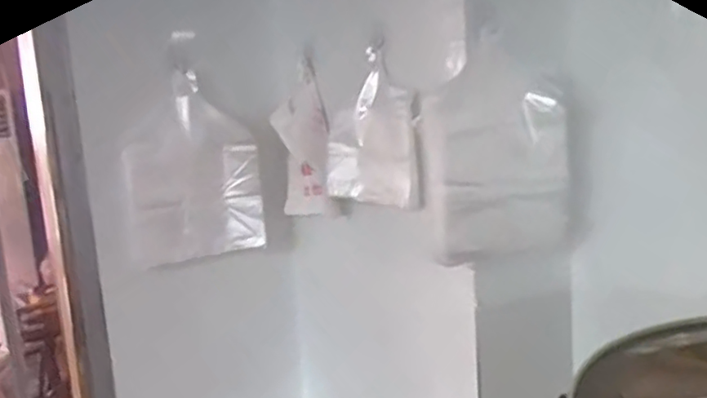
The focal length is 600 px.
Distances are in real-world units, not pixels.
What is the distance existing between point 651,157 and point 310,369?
0.984 meters

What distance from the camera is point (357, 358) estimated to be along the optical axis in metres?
1.615

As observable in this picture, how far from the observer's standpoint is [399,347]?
160.6cm

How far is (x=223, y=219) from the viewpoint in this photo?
1221 mm

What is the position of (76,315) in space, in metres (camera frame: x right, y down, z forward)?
(-0.598, 0.251, 1.297)

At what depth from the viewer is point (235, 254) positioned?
4.229ft

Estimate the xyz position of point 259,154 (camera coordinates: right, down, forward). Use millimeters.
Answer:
(-192, -91, 1225)

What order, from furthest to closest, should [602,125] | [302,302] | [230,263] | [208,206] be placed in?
1. [302,302]
2. [230,263]
3. [208,206]
4. [602,125]

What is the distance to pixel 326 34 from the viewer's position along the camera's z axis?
1082mm

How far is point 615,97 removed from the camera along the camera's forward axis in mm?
1104

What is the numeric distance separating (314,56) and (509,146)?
0.426m

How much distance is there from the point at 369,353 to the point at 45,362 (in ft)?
4.850

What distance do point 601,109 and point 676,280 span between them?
324 mm

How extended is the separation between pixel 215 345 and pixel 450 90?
3.038 feet

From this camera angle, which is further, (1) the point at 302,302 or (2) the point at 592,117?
(1) the point at 302,302

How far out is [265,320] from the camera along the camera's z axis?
4.877 ft

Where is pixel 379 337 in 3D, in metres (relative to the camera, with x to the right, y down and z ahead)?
(0.069, 0.370, 1.609)

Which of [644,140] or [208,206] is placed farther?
[208,206]

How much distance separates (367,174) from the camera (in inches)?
41.01

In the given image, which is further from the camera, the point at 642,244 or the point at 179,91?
the point at 179,91

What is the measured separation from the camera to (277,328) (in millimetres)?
1515

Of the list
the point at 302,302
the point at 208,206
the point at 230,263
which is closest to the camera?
the point at 208,206

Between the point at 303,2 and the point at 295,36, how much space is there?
0.075 metres
